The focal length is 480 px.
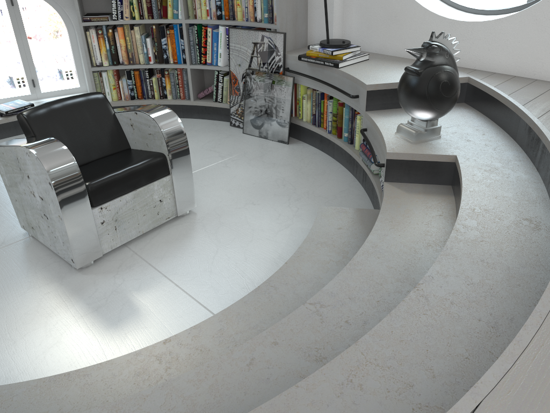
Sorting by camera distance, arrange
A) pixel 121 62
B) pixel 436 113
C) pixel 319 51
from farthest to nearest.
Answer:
pixel 121 62
pixel 319 51
pixel 436 113

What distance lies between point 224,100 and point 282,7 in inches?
41.4

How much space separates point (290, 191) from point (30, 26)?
2841 centimetres

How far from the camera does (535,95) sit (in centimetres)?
270

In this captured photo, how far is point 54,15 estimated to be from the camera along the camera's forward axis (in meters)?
27.1

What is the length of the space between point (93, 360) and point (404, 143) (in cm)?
184

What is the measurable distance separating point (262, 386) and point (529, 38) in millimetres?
2686

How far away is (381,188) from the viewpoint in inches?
113

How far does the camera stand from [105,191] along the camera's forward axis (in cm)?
248

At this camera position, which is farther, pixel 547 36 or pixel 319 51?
pixel 319 51

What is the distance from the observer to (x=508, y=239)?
1.75 metres

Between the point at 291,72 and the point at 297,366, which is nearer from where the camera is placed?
the point at 297,366

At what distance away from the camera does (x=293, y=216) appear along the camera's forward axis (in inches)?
116

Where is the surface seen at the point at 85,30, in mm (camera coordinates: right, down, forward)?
(-1706, -1452, 4277)

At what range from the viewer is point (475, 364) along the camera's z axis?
1.25 m

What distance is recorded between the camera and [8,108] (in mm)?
4231

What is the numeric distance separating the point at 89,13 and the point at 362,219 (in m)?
3.26

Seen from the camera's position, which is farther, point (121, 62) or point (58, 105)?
point (121, 62)

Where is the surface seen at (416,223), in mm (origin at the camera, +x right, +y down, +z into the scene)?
(648, 145, 2180)

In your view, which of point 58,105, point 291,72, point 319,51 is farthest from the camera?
point 291,72

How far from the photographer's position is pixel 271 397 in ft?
4.52

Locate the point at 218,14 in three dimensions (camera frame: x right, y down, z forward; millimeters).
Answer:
(-481, -1524, 4081)

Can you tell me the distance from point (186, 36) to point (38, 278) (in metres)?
2.57
